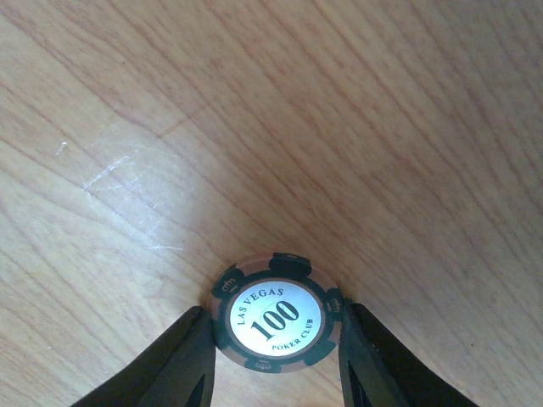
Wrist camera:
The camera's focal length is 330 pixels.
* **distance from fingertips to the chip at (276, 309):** 0.8cm
